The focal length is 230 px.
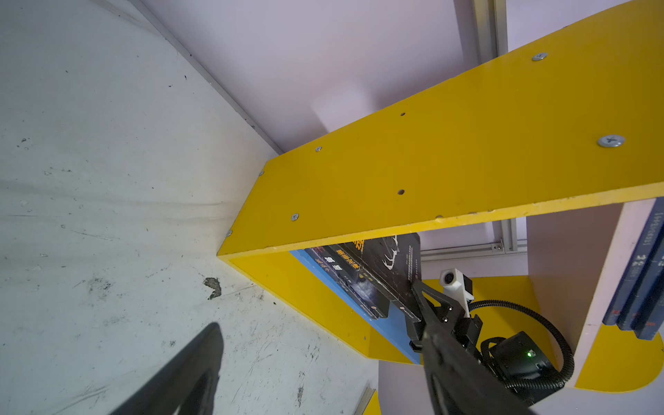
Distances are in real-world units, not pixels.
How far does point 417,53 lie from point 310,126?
0.22 m

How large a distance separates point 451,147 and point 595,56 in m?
0.12

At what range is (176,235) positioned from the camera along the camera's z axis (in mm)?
302

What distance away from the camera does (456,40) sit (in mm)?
321

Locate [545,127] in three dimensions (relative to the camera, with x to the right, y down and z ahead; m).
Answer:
(0.168, -0.055, 0.178)

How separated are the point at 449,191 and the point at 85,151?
0.36 meters

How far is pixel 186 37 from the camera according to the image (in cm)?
37.3

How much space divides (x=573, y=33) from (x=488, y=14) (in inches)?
3.50

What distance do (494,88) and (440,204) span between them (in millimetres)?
142

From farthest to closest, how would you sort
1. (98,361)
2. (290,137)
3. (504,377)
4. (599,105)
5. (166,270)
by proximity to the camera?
(290,137) > (504,377) > (166,270) > (98,361) > (599,105)

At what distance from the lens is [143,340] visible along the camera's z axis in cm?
25.4

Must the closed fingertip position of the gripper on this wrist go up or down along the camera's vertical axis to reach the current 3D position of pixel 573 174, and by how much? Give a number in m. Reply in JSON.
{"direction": "up", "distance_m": 0.068}

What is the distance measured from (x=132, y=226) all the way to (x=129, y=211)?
16mm

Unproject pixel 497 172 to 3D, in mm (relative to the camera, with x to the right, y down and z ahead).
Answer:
(131, -23, 178)

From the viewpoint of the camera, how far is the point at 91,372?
217 millimetres

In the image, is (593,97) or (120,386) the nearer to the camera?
(593,97)

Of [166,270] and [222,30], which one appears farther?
[222,30]

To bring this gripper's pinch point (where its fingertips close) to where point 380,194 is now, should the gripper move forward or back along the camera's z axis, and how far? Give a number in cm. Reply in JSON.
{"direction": "forward", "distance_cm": 13.9}

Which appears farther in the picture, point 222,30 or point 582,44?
point 222,30

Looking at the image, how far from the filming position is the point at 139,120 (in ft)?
0.96

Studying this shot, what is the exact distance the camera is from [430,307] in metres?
0.34

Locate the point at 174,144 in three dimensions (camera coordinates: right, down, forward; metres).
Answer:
(-0.209, -0.077, 0.324)

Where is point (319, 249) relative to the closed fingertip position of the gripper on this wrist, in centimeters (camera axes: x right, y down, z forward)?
(-0.6, -0.1, 18.1)

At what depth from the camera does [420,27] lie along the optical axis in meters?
0.32

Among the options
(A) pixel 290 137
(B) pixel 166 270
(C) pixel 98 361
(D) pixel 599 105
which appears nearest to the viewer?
(D) pixel 599 105

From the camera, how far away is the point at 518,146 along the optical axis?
0.18m

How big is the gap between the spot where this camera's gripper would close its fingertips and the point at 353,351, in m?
0.58
